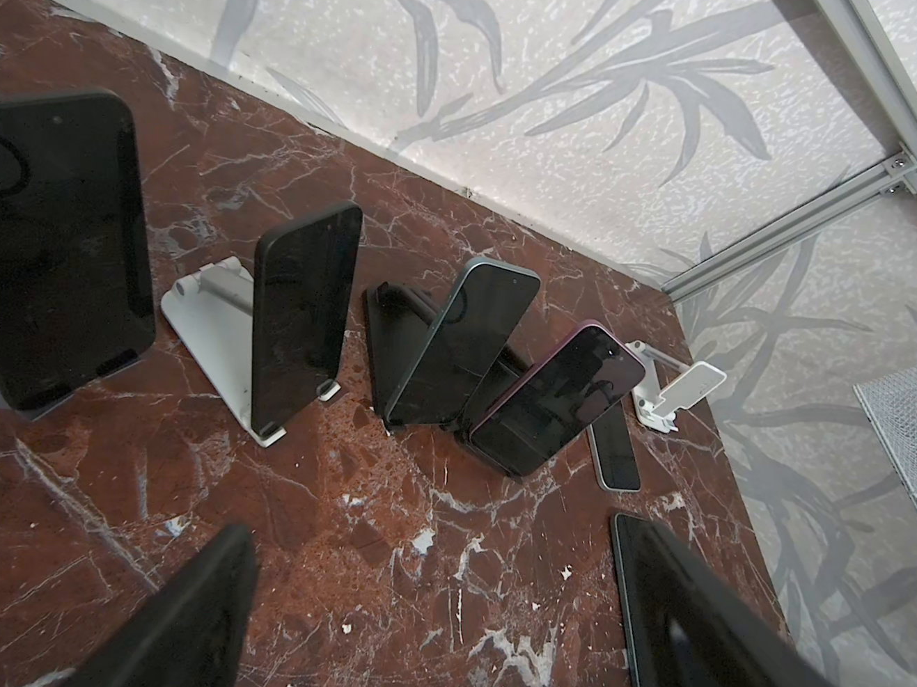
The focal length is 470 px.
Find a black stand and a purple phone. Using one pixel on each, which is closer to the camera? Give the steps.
Black stand: pixel (399, 309), depth ≈ 44.2 cm
Purple phone: pixel (589, 373), depth ≈ 37.3 cm
Depths: 37.3 < 44.2
Closer to the camera: purple phone
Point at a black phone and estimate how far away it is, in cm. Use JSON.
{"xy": [23, 167], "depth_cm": 17.7}
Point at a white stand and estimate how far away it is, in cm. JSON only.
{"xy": [700, 378], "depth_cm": 58.3}
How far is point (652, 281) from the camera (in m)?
0.86
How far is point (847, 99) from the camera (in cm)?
58.5
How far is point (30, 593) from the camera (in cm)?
22.8
